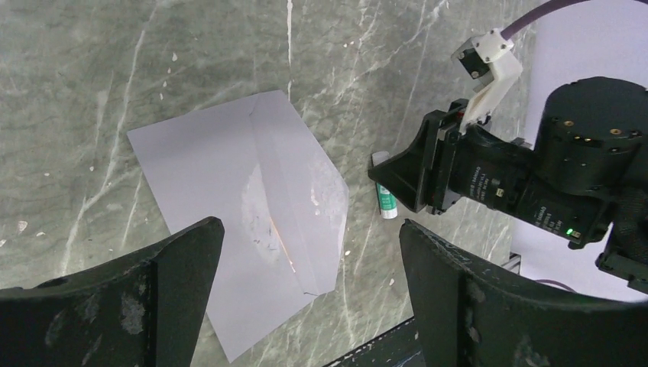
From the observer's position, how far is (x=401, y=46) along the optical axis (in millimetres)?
399

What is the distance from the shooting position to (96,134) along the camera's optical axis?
21.5 cm

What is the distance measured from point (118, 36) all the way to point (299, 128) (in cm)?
15.0

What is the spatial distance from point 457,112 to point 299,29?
0.162m

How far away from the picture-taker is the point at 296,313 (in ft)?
1.147

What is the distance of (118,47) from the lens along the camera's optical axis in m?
0.216

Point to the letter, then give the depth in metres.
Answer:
(280,241), 0.319 metres

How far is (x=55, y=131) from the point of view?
20.1cm

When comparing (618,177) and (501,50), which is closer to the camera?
(618,177)

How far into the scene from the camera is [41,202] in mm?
202

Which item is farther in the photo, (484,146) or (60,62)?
(484,146)

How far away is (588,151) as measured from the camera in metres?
0.195

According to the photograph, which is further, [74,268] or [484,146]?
[484,146]

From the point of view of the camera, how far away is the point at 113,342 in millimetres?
73

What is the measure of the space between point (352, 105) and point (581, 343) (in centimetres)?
33.0

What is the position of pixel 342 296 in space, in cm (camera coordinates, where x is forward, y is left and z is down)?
(39.3, -2.3, 13.2)

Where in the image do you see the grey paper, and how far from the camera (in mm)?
(229, 176), 277 mm

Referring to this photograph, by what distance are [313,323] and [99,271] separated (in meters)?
0.314

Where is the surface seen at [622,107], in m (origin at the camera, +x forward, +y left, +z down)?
(0.193, -0.177, -0.046)
